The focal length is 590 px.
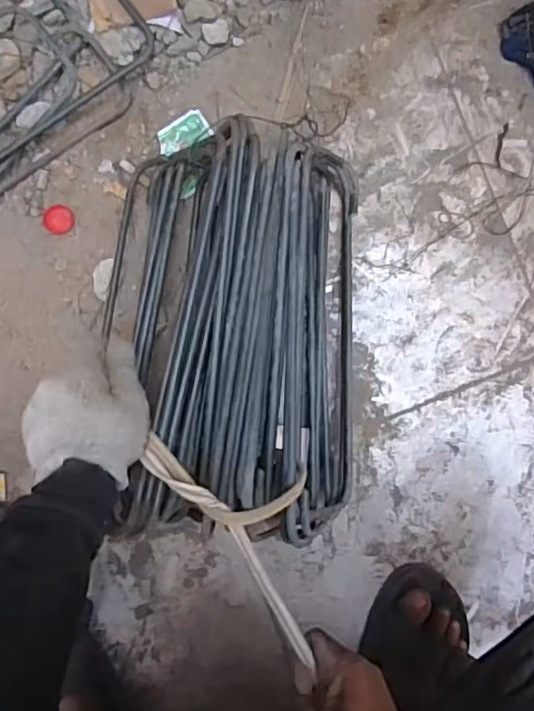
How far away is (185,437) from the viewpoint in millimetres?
530

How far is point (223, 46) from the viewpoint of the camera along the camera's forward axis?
635 mm

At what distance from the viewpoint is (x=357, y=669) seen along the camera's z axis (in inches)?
15.86

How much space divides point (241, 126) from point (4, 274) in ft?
1.010

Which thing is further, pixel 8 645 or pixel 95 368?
pixel 95 368

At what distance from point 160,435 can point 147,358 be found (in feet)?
0.338

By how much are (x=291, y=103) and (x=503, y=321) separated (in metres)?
0.337

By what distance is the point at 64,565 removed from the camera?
0.400 m

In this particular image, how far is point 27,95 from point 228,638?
2.001 ft

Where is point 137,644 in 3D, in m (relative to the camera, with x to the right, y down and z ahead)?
(-0.133, 0.302, 0.649)

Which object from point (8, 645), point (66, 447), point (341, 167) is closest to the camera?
point (8, 645)

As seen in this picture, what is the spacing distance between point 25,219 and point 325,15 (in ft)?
1.289

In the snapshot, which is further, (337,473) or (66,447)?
(337,473)

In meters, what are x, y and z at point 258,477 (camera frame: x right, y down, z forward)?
(-0.006, 0.108, 0.532)

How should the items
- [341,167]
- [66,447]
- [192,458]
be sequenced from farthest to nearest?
[341,167] > [192,458] > [66,447]

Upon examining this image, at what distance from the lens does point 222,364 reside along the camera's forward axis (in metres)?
0.537

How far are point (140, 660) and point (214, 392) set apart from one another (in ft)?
1.044

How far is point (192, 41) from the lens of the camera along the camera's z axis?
633mm

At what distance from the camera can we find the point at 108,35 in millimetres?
633

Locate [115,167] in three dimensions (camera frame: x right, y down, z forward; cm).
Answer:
(-15.9, -19.9, 63.9)

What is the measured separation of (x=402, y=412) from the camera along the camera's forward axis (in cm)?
64.4

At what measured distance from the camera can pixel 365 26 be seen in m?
0.642
